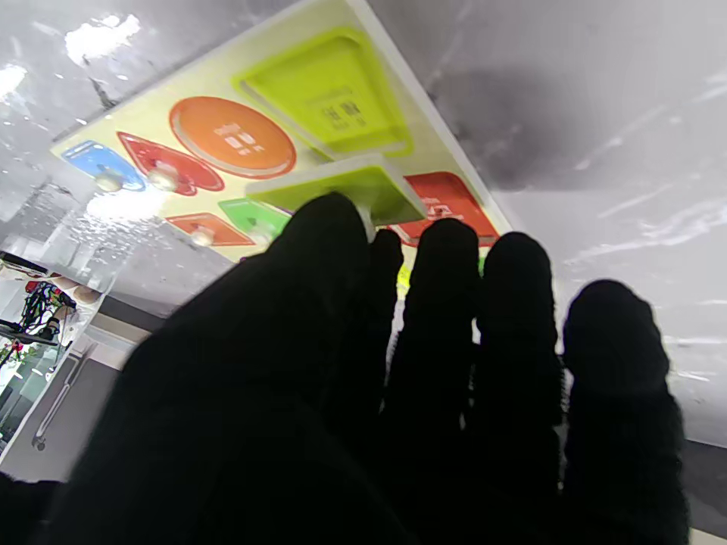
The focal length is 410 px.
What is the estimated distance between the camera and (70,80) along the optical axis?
0.547 ft

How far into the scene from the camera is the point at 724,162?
104 mm

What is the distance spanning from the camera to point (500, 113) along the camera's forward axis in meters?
0.113

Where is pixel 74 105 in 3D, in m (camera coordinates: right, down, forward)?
(-0.129, -0.075, 0.185)

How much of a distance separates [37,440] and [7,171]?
33.92 inches

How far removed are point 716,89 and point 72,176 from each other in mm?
324

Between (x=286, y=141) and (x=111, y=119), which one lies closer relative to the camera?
(x=286, y=141)

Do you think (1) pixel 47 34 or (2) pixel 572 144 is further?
(1) pixel 47 34

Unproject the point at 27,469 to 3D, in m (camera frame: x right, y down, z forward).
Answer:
(-0.704, 0.413, 0.875)

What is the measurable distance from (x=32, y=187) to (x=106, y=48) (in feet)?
0.798

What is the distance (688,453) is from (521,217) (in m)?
0.420

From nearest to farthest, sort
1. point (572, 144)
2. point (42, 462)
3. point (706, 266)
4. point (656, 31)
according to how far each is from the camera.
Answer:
point (656, 31) → point (572, 144) → point (706, 266) → point (42, 462)

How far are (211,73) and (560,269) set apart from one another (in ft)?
0.511

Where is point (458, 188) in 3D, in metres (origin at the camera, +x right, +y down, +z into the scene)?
(0.034, -0.030, 0.145)

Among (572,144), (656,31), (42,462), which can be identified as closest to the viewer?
(656,31)

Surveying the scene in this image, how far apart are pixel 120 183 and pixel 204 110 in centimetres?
11.8

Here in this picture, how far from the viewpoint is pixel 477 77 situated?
10.6 cm

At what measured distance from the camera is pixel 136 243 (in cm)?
36.9

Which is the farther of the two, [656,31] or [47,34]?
[47,34]

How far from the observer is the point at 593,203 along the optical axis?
0.440ft

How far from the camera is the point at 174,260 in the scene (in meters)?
0.381

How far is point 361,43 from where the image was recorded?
4.15 inches

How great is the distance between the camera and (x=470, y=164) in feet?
0.443
